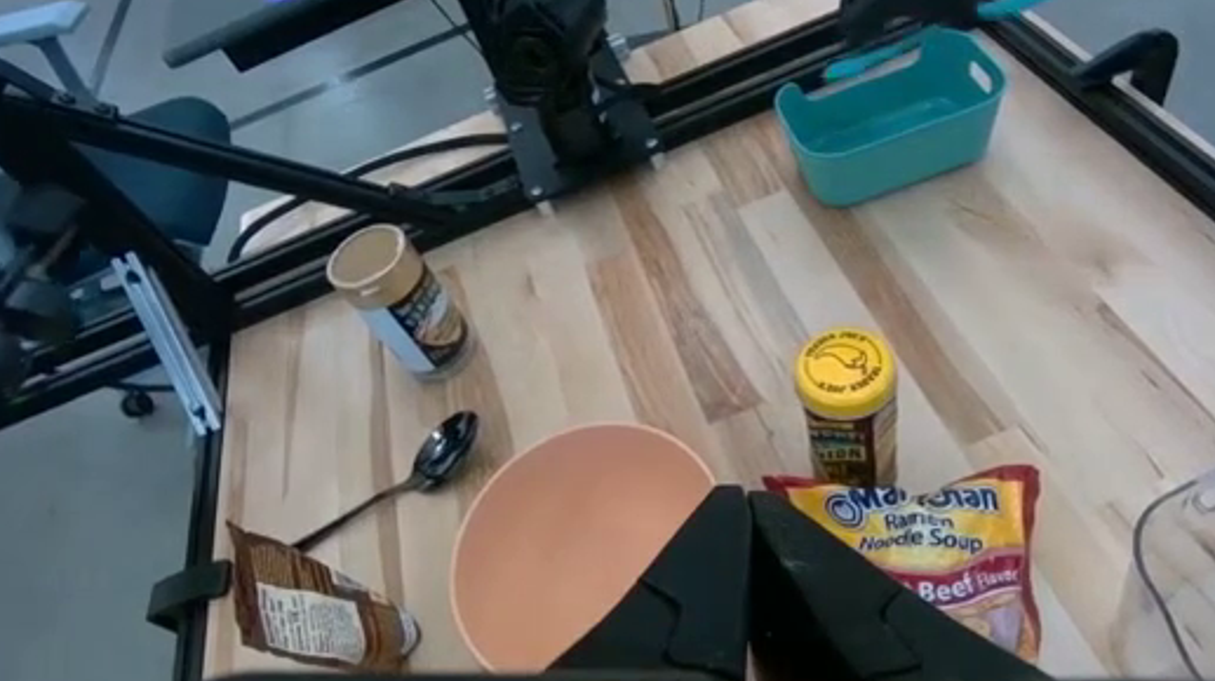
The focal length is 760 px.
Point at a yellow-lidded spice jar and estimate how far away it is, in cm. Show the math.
Pixel: (847, 365)
Endpoints: (804, 407), (894, 407)
Apparent size = 894 - 804 = 90 px
Real size: about 4.4 cm
Distance from the camera = focal length * real size / apparent size = 760 * 4.4 / 90 = 37.2 cm
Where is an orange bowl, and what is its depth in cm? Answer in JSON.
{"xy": [579, 508], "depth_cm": 45.5}
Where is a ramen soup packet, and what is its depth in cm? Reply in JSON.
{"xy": [945, 538], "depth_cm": 36.1}
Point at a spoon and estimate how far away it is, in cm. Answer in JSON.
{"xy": [450, 442], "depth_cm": 52.0}
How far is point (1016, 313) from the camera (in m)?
0.495
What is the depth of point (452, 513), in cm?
51.4
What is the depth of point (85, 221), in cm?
56.5
